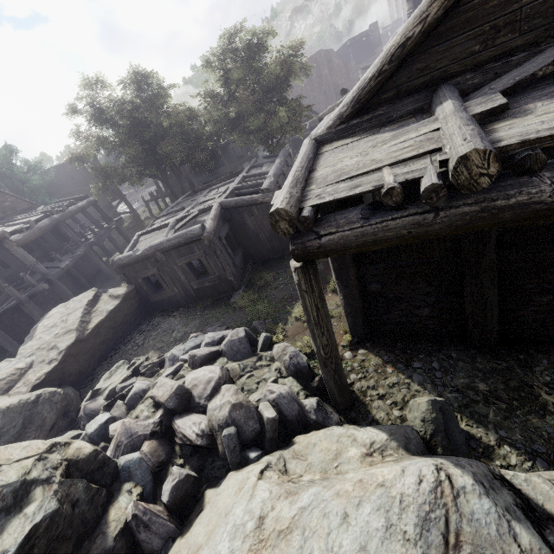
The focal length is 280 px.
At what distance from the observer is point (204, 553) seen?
11.6 ft

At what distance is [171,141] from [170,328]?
18113 mm

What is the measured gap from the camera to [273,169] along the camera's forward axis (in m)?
14.1

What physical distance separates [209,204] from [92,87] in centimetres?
1729

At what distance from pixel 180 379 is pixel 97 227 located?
20171mm

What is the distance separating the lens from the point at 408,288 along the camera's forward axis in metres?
6.14

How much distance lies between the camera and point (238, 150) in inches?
1468

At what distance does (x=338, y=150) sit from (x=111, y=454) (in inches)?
292

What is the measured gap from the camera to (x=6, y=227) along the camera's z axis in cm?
1481

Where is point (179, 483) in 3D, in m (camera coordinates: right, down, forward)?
(-1.61, 3.41, 4.57)

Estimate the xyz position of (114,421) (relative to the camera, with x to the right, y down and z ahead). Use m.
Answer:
(-3.92, 3.48, 6.68)

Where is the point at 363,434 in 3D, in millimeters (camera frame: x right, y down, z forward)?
(1357, 2475, 4363)

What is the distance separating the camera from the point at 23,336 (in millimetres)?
15227

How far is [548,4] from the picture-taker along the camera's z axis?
3398 mm

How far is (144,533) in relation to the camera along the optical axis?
4199 millimetres

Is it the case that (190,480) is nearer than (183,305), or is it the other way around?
(190,480)

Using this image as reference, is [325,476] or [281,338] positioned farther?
[281,338]

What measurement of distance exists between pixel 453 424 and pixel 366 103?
18.4ft

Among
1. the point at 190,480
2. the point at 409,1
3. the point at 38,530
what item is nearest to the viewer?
the point at 38,530

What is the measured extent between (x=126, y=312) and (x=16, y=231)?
8619 mm

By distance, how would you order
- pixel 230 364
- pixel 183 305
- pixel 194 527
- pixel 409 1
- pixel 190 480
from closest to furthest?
pixel 194 527 → pixel 190 480 → pixel 230 364 → pixel 183 305 → pixel 409 1

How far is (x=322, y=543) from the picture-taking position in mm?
2934

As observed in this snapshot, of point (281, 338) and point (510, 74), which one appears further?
point (281, 338)
